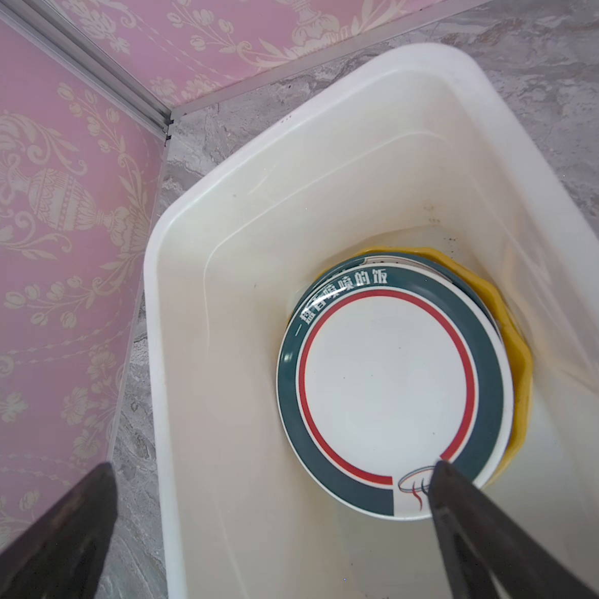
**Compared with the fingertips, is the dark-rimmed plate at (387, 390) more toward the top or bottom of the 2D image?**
The dark-rimmed plate at (387, 390) is nearer the top of the 2D image than the fingertips.

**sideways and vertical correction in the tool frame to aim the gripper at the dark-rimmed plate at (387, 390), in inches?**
It's 3.8 in right and 4.2 in down.

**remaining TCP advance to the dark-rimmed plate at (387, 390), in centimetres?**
Looks like 14.8 cm.

